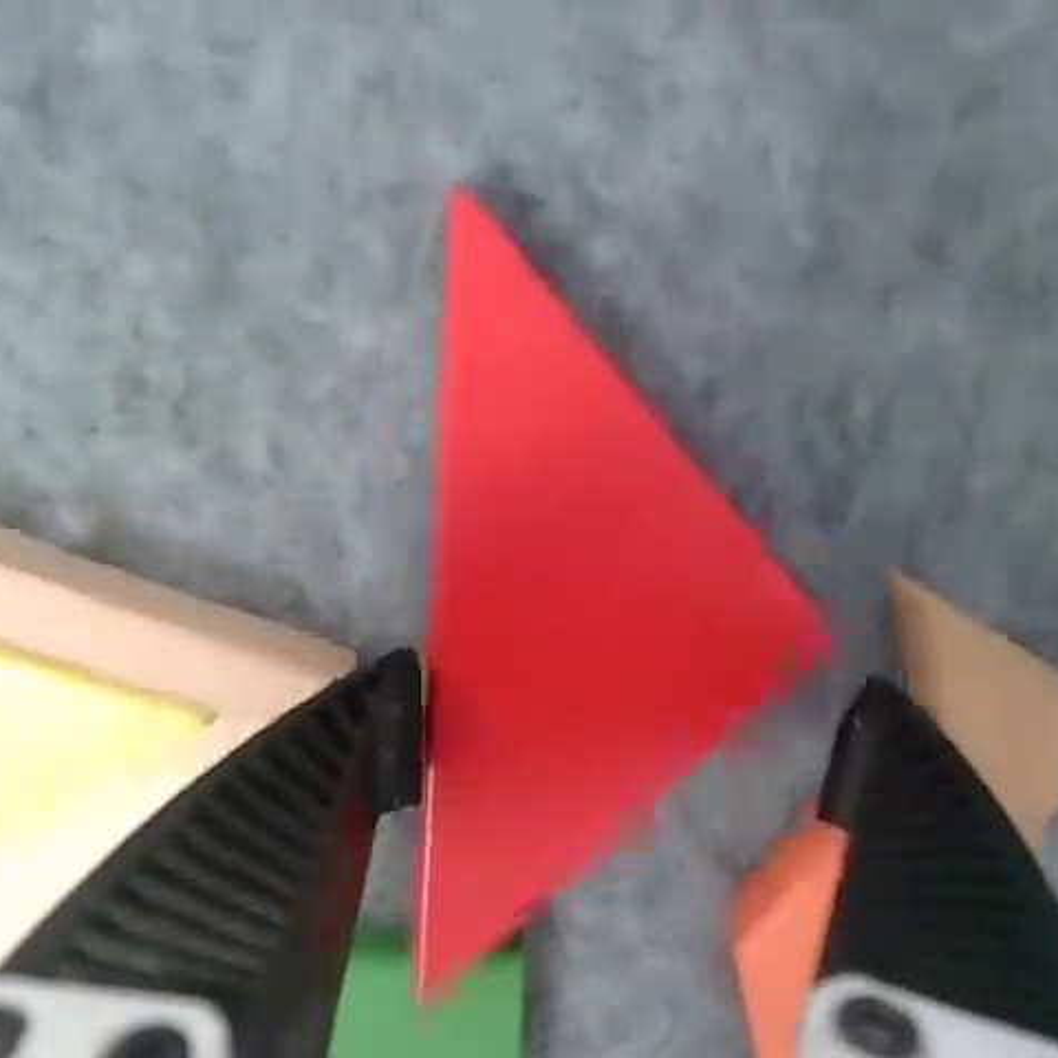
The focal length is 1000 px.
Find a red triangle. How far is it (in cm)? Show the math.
Pixel: (576, 552)
Edges: (430, 594), (815, 607)
Size in pixels = sqrt((815 - 430)^2 + (607 - 594)^2) = 385 px
Physical size: about 4.5 cm
Depth = focal length * physical size / size in pixels = 1000 * 4.5 / 385 = 11.7 cm
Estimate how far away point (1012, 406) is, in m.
0.119
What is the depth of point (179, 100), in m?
0.110
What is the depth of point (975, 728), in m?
0.123
